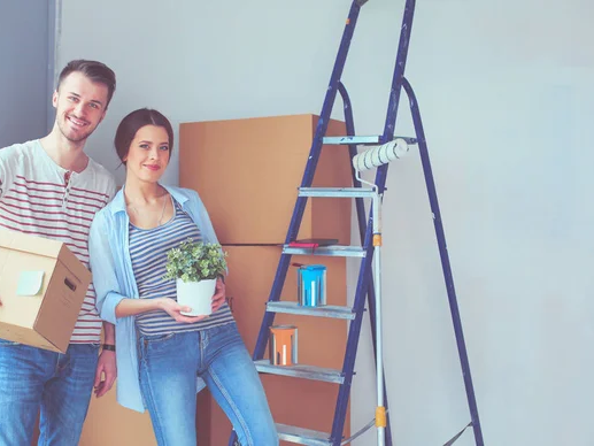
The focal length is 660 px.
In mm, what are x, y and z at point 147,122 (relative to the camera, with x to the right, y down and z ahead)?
(-473, -318, 2067)

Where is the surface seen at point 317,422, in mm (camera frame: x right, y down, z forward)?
(76, 734, 2417)

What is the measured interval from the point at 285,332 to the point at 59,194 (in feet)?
2.66

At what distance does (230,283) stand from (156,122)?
2.32 feet

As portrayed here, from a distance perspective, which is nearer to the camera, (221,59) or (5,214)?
(5,214)

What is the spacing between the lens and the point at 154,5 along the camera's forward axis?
3.03 m

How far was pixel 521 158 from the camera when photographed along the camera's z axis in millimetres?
2415

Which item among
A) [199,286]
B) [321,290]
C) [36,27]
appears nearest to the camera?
[199,286]

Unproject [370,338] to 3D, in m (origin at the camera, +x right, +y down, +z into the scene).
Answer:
(0.30, 0.47, 2.65)

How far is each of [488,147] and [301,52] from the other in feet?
2.85

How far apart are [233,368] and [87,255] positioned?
1.79 feet

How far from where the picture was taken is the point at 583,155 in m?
2.33

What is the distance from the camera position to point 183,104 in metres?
2.97

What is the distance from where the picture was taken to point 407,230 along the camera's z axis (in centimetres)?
259

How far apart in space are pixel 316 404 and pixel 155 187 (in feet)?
3.26

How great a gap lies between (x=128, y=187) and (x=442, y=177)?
46.6 inches

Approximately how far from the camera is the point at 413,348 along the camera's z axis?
2.57 m

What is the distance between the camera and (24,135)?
2.68 meters

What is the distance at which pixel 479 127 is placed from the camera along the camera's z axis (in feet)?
8.08

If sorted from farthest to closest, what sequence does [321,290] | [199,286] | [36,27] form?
[36,27], [321,290], [199,286]

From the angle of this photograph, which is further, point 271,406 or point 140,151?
point 271,406

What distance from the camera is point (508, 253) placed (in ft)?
7.98

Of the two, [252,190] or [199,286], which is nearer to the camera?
[199,286]
